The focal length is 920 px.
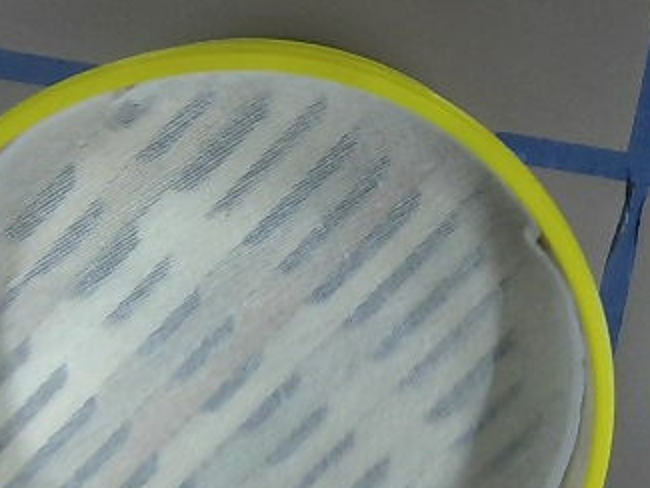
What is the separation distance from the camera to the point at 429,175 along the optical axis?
0.287 m

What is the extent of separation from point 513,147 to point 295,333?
3.81 inches

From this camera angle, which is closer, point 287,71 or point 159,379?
point 287,71

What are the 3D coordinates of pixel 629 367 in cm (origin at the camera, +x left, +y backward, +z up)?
(-10.8, -32.8, -4.4)

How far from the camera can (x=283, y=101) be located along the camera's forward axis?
0.284 meters

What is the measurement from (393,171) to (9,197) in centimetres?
11.7

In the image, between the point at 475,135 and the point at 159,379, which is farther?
the point at 159,379

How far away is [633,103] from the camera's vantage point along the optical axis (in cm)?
30.7

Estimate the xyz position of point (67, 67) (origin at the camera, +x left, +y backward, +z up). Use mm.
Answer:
(86, -311, 59)

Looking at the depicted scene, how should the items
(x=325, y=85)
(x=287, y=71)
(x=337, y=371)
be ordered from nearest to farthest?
(x=287, y=71), (x=325, y=85), (x=337, y=371)

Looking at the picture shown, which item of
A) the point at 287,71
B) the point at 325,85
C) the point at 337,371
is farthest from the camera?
the point at 337,371

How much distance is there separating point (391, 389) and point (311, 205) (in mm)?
67

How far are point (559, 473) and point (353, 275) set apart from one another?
9.0cm

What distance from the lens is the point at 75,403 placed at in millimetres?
315

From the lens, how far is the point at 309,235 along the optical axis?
0.295 m

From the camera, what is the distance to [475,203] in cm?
28.8

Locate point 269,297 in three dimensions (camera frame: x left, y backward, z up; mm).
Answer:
(18, -301, -17)

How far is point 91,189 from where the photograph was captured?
0.294 m

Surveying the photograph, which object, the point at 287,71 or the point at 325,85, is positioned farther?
the point at 325,85

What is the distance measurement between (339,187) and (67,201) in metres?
0.085

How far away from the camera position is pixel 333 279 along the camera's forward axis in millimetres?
298

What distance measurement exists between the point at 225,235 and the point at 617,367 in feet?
0.483

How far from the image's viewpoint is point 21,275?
30.1 cm
